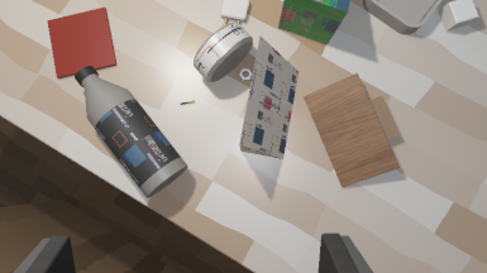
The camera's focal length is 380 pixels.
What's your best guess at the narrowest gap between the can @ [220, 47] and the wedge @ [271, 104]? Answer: 0.017 meters
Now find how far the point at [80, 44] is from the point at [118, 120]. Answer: 0.162 meters
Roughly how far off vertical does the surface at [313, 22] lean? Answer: 0 deg
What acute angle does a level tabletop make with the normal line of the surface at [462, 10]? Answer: 90 deg
